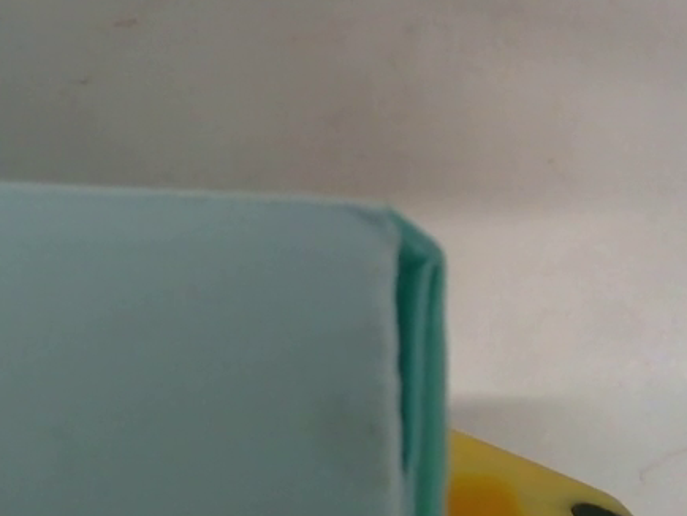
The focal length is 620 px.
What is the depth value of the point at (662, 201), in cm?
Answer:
Roughly 12.9 cm.
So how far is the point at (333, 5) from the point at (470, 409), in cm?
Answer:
Around 9.3 cm, point to point.
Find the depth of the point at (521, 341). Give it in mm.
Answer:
The camera is 138 mm from the point at (521, 341).
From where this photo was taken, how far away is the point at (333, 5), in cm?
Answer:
10.2 cm or so.
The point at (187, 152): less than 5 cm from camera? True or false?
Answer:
False.
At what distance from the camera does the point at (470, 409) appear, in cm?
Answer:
Looks like 14.4 cm.
